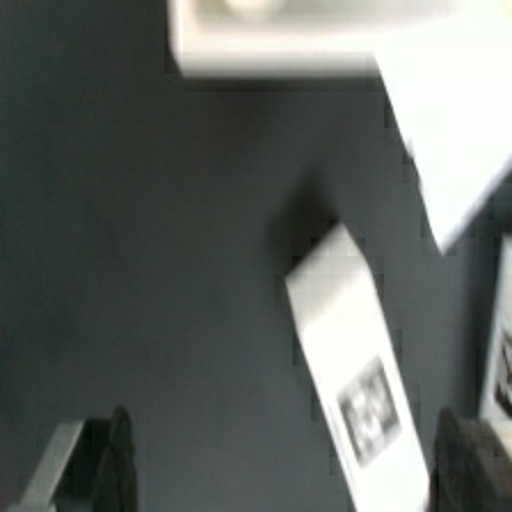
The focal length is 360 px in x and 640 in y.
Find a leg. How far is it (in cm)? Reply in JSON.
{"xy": [355, 348], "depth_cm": 15.0}
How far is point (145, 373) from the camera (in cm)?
16.8
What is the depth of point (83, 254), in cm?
15.8
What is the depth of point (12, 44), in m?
0.14
